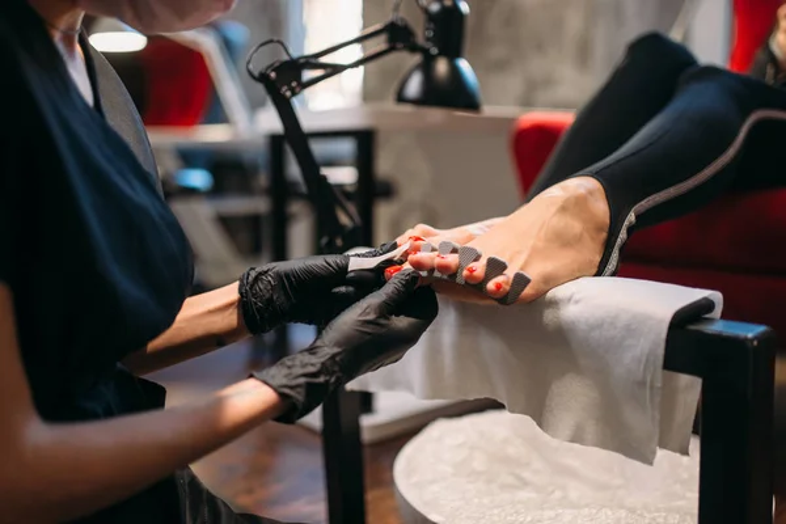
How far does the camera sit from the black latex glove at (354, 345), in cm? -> The black latex glove at (354, 345) sits 121.7 centimetres from the camera.
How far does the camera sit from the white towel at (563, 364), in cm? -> The white towel at (563, 364) sits 136.5 centimetres from the camera.
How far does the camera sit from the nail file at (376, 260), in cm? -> The nail file at (376, 260) sits 142.8 centimetres from the camera.
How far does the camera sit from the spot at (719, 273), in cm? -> The spot at (719, 273) sits 207.5 centimetres from the camera.
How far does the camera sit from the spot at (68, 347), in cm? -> The spot at (68, 347) sits 111.4 centimetres from the camera.
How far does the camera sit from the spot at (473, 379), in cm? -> The spot at (473, 379) sits 149.3 centimetres from the camera.
